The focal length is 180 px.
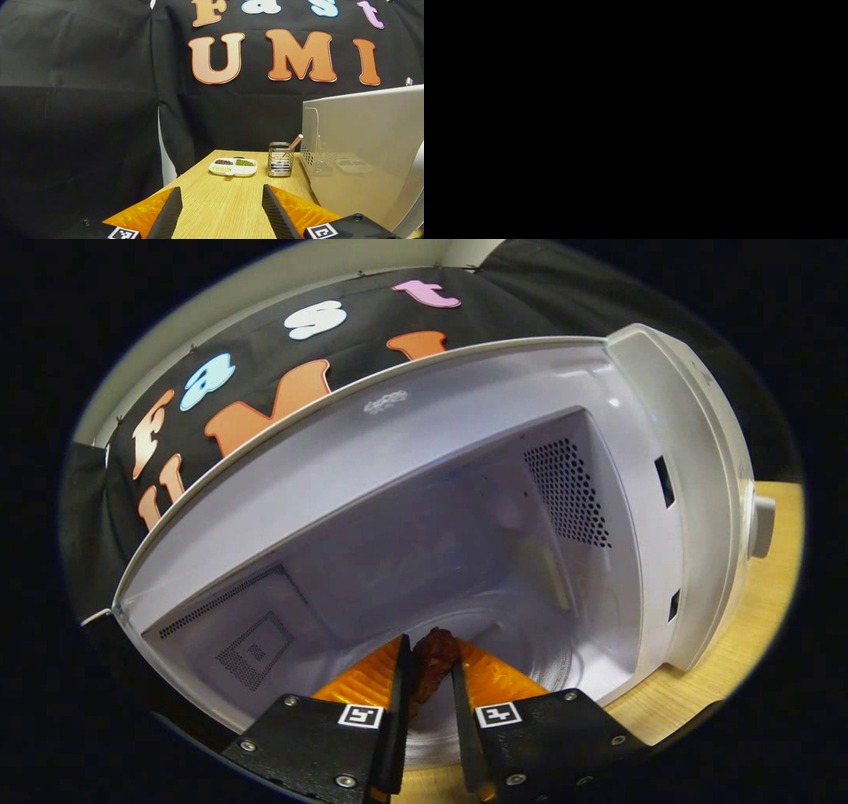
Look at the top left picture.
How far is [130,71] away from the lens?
78.4 cm

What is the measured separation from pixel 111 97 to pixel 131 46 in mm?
369

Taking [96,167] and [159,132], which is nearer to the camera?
[96,167]

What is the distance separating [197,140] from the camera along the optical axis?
1.080 meters

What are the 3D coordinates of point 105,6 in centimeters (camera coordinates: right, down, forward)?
(-55.8, -65.2, 56.8)

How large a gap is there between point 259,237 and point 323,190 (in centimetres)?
17.5

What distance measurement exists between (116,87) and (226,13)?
77.4 cm

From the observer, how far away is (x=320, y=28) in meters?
0.690

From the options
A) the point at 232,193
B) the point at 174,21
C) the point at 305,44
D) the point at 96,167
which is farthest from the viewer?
the point at 174,21

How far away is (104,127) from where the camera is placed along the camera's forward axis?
626 millimetres

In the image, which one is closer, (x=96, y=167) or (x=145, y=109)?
(x=96, y=167)

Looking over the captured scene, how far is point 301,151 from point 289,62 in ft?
1.688

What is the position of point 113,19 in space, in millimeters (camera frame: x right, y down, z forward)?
(-520, -584, 641)

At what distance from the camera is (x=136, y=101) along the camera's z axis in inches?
32.16

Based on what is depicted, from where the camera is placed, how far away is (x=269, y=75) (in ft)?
2.689

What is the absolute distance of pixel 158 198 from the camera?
0.395 ft

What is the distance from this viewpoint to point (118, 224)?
7.6 cm

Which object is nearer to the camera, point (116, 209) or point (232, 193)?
point (232, 193)

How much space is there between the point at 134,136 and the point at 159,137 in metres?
0.220

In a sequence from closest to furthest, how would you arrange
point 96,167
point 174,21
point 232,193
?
1. point 232,193
2. point 96,167
3. point 174,21

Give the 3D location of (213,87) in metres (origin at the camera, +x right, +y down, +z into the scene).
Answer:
(0.006, -0.197, 0.918)

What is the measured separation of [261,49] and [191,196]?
824mm

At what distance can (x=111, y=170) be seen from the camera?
651 millimetres
